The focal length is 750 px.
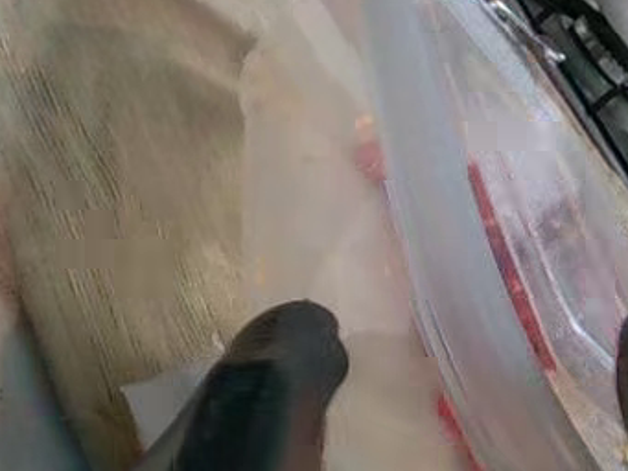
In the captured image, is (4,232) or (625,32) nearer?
(4,232)

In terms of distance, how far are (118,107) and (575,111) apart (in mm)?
395

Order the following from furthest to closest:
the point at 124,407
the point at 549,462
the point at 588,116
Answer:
the point at 588,116 → the point at 124,407 → the point at 549,462

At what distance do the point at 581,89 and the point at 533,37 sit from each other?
0.173ft

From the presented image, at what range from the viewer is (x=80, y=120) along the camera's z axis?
19.8cm

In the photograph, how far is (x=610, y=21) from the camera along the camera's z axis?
23.93 inches

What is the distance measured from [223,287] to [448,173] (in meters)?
0.10

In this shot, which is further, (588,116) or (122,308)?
(588,116)

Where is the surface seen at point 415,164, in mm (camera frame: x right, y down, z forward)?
(14, -10, 104)

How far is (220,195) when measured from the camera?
0.710 feet

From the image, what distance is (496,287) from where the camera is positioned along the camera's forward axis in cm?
9.7

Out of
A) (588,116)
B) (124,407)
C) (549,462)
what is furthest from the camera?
(588,116)

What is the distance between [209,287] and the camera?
19.0 cm

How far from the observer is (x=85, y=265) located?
170 mm

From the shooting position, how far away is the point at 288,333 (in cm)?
9.2

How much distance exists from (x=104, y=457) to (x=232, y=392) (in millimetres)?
80

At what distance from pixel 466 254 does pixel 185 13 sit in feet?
0.64

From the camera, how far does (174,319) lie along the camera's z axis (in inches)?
6.93

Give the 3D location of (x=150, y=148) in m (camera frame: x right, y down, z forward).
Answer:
(-0.043, -0.023, 0.210)

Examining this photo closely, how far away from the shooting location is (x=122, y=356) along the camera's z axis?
161mm

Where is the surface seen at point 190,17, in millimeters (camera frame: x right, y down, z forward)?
(-41, -74, 267)

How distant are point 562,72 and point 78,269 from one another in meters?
0.47

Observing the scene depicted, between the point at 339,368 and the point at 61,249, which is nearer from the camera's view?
the point at 339,368
